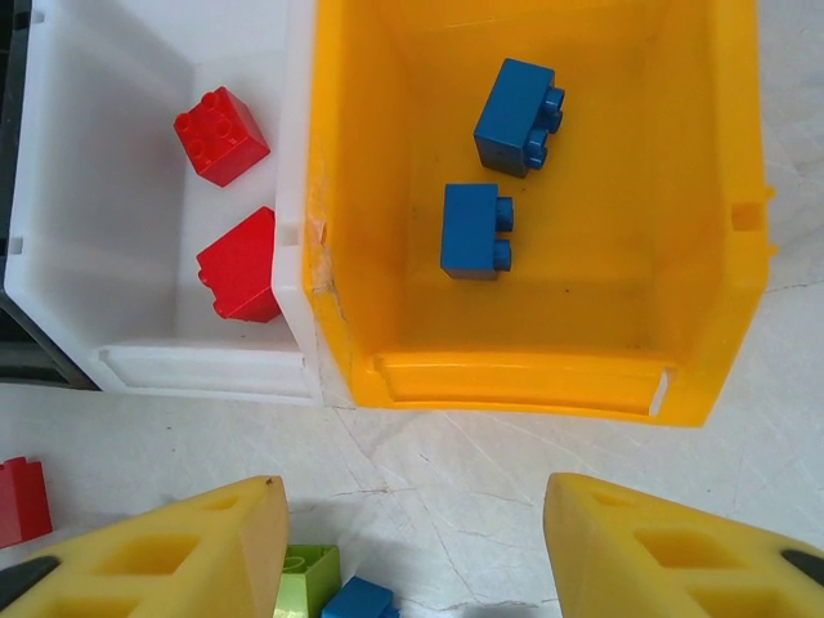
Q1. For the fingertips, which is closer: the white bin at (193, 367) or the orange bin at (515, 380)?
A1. That's the orange bin.

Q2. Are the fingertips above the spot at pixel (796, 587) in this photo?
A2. Yes.

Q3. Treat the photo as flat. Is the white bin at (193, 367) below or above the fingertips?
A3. The white bin at (193, 367) appears above the fingertips in the photo.

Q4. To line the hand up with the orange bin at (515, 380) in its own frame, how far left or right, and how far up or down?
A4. It's 34 mm to the right and 22 mm down in the gripper's frame.

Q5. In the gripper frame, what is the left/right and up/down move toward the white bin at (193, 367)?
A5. The alignment correction needed for the white bin at (193, 367) in the gripper frame is 87 mm to the left and 37 mm down.

